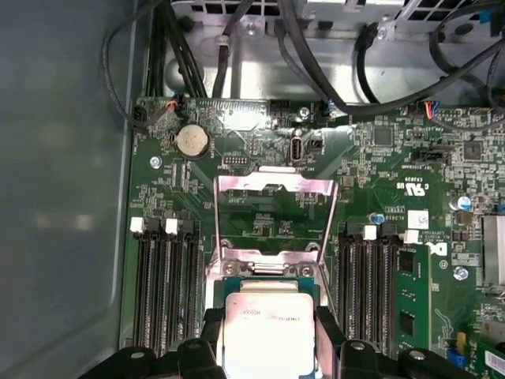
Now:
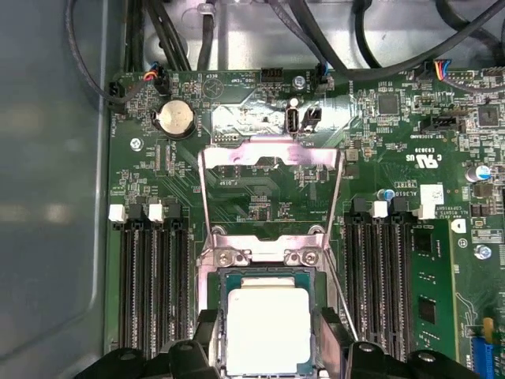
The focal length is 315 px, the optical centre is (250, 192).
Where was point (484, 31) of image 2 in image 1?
[472, 76]
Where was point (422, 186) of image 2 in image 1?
[409, 212]
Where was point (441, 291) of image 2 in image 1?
[419, 308]
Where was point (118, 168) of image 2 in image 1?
[138, 183]
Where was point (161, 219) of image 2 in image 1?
[176, 232]
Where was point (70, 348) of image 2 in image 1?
[93, 342]
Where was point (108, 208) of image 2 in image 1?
[128, 219]
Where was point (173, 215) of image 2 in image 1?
[187, 230]
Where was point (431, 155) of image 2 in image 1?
[419, 184]
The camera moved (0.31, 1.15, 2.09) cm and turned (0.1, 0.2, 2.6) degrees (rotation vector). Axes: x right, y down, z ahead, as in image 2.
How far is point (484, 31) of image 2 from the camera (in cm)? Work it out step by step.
In image 1: (472, 76)
Lens distortion: small
Corrected for the turn = (472, 76) rotated by (-0.1, -0.2, -2.6) degrees = (465, 67)
Parallax in y = 67 - 31 = 36 px
Pixels from centre = 67 - 192 = -125 px
Depth = (focal length · move down - pixels from centre · move ahead) / parallax = (315 · 1.15 - (-125) · 2.09) / 36 = (362.25 - (-261.25)) / 36 = 623.5 / 36 = 17.3 cm
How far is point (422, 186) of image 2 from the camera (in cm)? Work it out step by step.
In image 1: (409, 212)
Lens distortion: small
Corrected for the turn = (409, 212) rotated by (-0.1, -0.2, -2.6) degrees = (408, 205)
Parallax in y = 205 - 186 = 19 px
Pixels from centre = 205 - 192 = 13 px
Depth = (focal length · move down - pixels from centre · move ahead) / parallax = (315 · 1.15 - 13 · 2.09) / 19 = (362.25 - 27.17) / 19 = 335.08 / 19 = 17.6 cm
